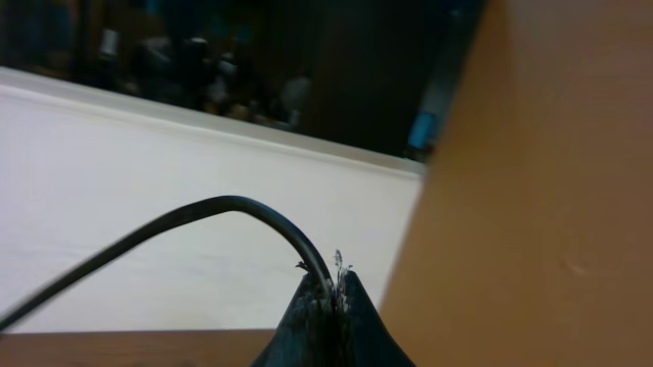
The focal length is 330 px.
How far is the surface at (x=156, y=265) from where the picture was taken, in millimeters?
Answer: 530 mm
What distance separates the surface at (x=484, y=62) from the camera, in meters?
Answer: 0.548 m
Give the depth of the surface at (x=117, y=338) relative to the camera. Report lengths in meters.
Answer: 0.536 m
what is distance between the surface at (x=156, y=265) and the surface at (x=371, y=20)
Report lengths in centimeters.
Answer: 57.6 cm
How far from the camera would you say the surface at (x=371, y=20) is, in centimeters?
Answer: 62.2 cm
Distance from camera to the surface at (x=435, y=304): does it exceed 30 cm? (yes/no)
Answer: yes
